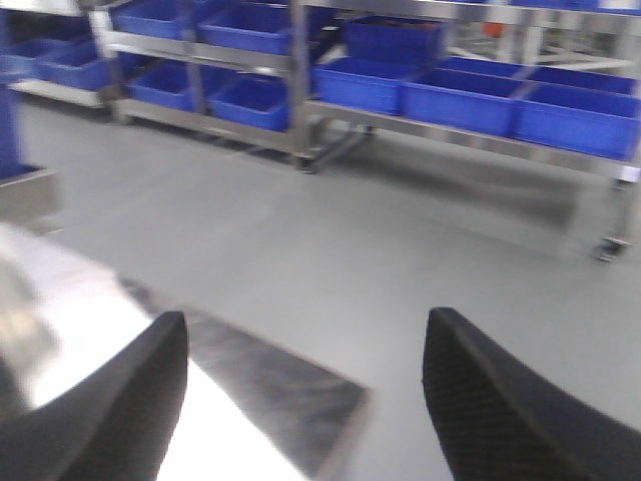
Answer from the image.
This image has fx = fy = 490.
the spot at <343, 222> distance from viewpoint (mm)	2111
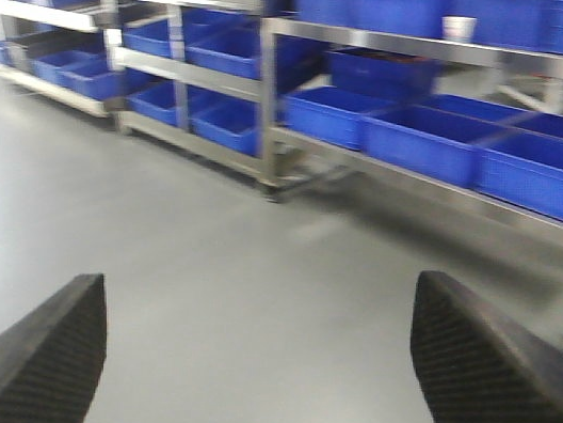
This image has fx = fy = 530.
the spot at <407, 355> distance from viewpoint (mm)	1671
